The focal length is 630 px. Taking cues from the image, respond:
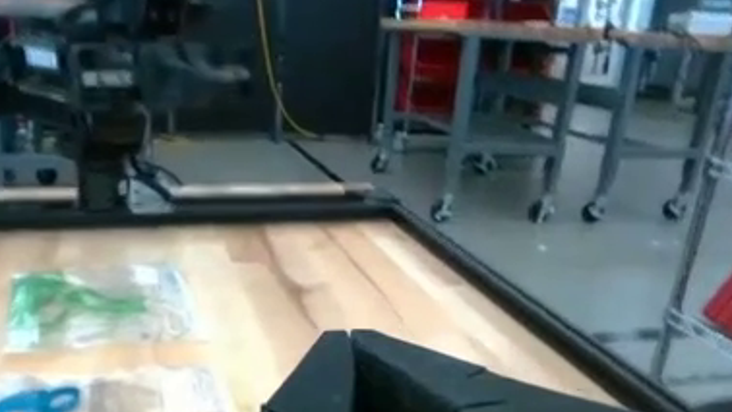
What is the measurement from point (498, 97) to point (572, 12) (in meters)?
0.67

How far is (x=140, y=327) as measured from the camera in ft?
1.60

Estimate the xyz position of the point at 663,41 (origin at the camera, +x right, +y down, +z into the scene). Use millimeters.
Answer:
(1493, -831, 3466)

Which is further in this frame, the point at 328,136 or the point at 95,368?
the point at 328,136

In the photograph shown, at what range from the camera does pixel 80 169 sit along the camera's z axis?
680 millimetres

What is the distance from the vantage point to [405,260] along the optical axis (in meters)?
0.69

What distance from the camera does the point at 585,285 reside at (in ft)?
8.94

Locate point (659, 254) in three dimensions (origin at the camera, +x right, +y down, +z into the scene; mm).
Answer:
(1394, 241, 3204)

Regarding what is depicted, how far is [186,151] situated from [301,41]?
44.39 inches

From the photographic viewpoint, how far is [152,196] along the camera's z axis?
2.545 feet

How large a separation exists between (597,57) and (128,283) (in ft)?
11.81

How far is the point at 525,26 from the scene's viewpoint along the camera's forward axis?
3432 mm

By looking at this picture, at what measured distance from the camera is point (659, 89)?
5.23 m

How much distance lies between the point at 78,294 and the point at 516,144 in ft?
10.74

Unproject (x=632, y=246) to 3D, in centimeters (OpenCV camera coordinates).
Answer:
(129.6, 20.8, 327.3)

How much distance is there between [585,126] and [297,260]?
366.7cm

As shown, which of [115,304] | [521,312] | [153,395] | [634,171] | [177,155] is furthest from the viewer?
[634,171]

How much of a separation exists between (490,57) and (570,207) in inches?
41.81

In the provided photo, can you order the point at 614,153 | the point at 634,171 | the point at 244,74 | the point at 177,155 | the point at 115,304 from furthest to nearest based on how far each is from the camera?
1. the point at 634,171
2. the point at 177,155
3. the point at 614,153
4. the point at 244,74
5. the point at 115,304

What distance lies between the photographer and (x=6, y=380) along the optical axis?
394 mm

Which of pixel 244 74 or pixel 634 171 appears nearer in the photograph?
pixel 244 74

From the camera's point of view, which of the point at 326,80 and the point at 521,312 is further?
the point at 326,80

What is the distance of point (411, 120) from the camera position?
4.58 metres
